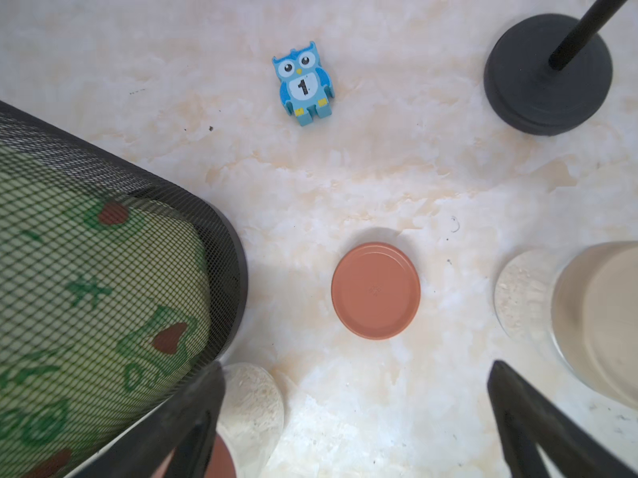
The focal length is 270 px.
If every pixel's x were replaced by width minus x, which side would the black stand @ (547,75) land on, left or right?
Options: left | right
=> left
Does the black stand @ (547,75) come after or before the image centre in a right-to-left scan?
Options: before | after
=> before
